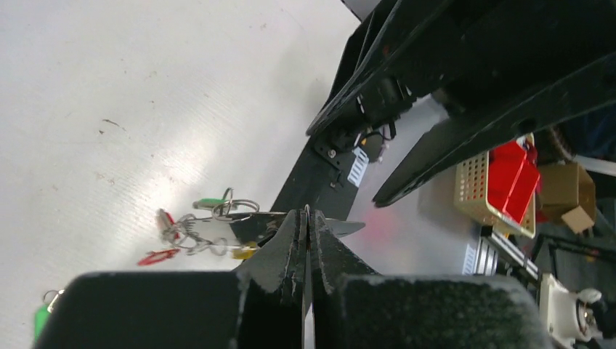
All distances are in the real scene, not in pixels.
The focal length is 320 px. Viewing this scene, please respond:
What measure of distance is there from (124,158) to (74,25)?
171mm

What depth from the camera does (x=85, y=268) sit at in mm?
333

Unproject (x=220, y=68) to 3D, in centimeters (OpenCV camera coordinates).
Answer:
(-13.7, -16.2, 46.9)

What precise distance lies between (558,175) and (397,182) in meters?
2.680

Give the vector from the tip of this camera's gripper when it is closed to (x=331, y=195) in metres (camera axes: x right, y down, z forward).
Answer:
(0.034, 0.012, 0.388)

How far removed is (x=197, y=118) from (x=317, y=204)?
0.224m

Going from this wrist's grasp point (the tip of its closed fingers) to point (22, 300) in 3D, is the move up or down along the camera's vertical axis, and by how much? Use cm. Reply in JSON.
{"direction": "down", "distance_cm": 10.1}

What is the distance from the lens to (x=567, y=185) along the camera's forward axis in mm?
2165

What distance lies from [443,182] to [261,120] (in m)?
0.461

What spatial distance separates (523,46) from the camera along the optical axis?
5.63 inches

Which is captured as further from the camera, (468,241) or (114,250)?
(468,241)

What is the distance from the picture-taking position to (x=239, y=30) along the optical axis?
50.1 centimetres

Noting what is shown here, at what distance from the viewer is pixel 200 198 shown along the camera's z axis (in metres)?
0.416

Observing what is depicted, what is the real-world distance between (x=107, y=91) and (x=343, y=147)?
356 millimetres

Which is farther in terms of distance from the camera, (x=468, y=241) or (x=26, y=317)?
(x=468, y=241)

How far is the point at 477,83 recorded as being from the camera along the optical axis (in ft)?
0.538

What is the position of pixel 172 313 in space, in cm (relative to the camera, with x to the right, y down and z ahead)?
(-1.4, 1.4, 3.2)

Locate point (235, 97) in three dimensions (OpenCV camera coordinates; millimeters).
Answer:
(-115, -119, 474)

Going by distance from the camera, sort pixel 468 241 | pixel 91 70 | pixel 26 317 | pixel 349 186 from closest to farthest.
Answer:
pixel 26 317 → pixel 91 70 → pixel 349 186 → pixel 468 241

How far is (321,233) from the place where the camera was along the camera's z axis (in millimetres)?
109

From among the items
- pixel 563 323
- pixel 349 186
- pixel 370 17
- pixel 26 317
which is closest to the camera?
pixel 370 17

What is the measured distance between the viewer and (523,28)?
0.455 feet

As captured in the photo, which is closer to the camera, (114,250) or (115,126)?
(114,250)

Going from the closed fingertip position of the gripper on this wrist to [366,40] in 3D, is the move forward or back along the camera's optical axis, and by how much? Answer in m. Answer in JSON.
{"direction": "forward", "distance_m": 0.032}

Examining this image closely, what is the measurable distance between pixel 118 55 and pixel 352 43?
0.347m

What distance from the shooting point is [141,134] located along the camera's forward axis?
1.283 ft

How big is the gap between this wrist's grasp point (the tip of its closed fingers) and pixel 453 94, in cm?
10.6
